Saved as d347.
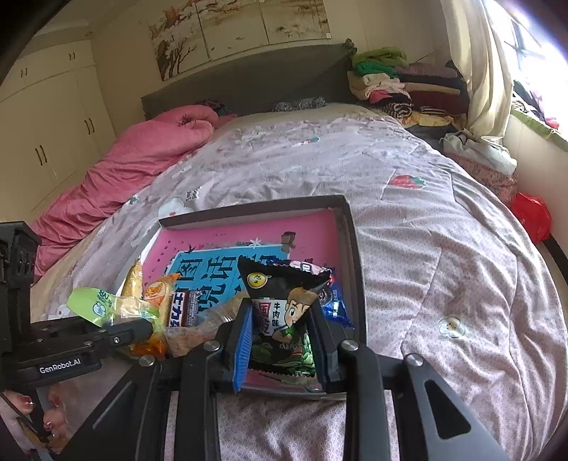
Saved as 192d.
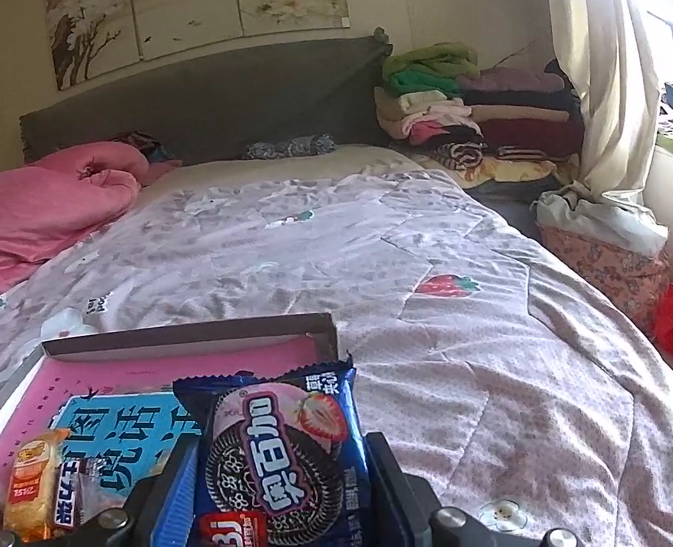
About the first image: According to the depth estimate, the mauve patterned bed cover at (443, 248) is 20.0 centimetres from the camera.
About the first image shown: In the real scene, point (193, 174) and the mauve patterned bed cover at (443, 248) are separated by 57.9 centimetres, point to point.
